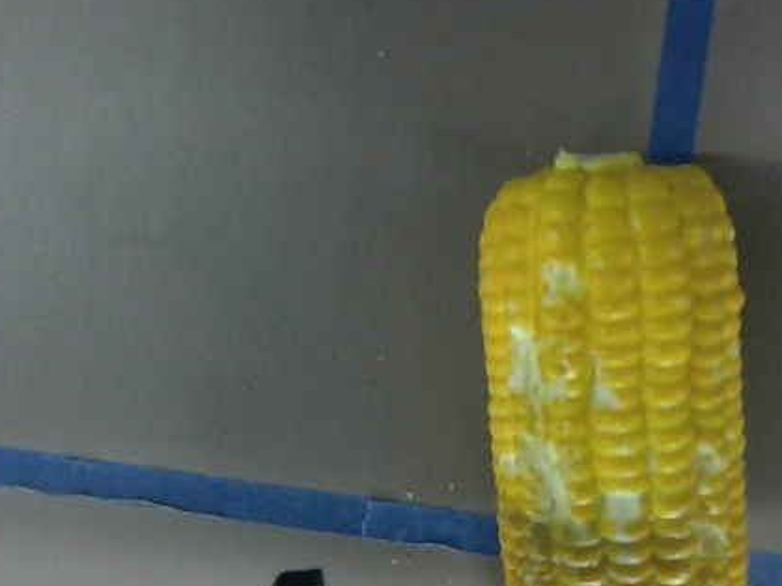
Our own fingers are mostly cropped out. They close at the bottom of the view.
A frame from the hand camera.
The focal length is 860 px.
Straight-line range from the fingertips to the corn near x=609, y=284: 2.3 inches.
